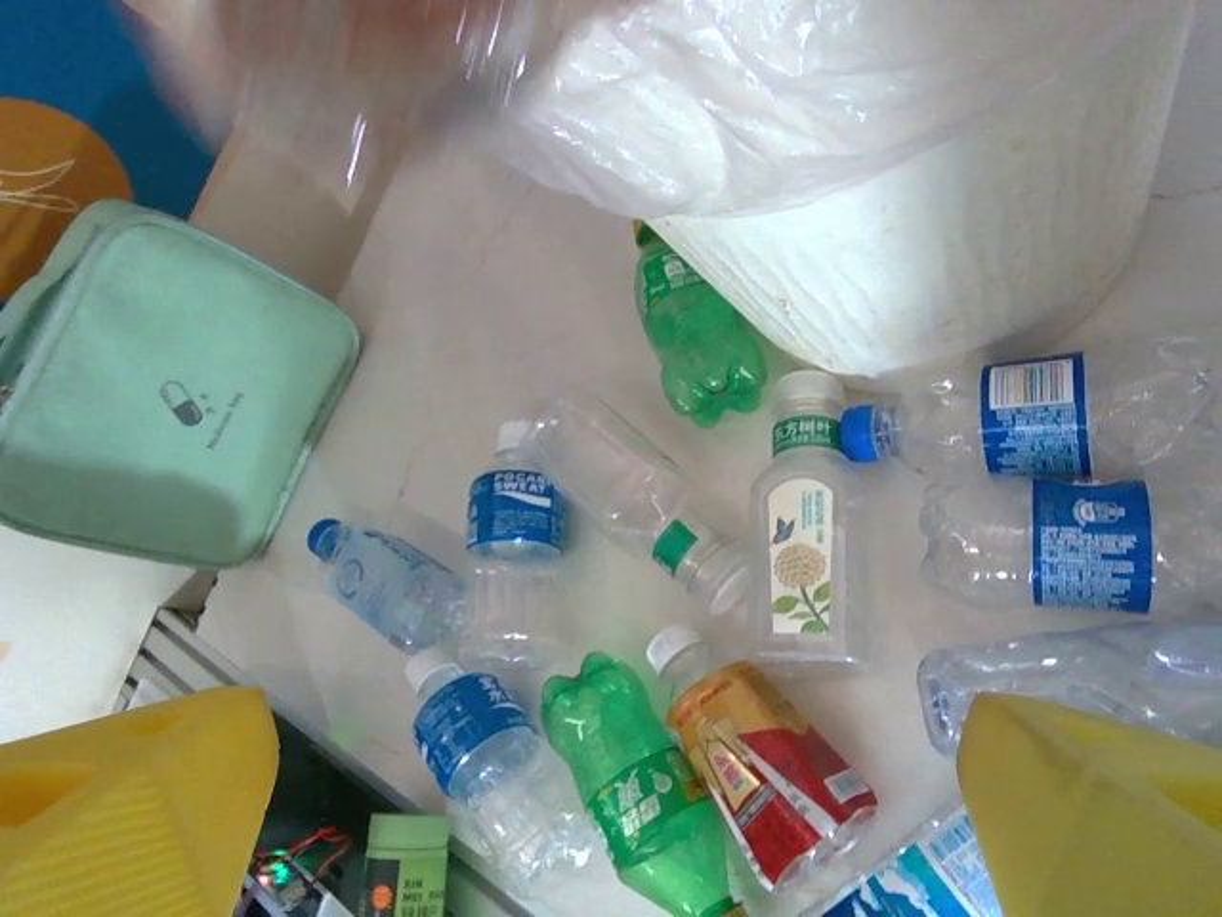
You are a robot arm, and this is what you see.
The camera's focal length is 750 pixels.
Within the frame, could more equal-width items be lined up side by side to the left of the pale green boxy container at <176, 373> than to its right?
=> No
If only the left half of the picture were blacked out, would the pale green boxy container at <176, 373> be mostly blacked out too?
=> Yes
